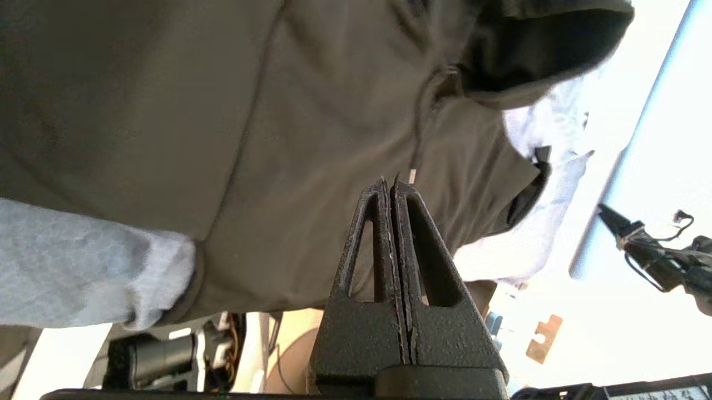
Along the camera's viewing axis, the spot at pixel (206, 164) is 24 centimeters out.
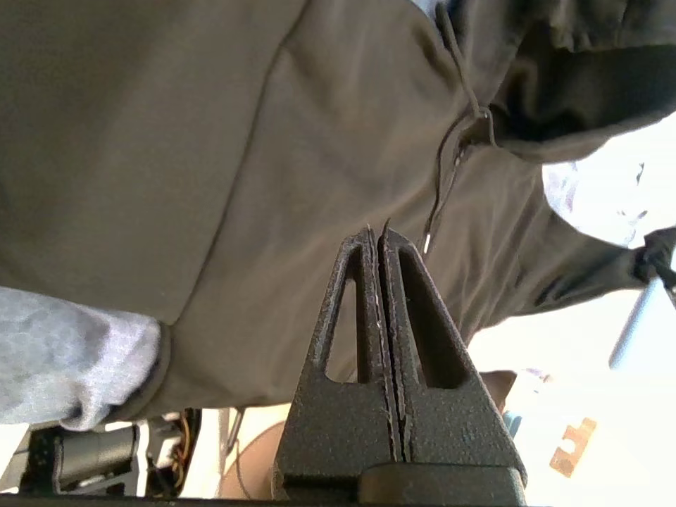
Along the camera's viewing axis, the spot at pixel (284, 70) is 25 centimeters out.
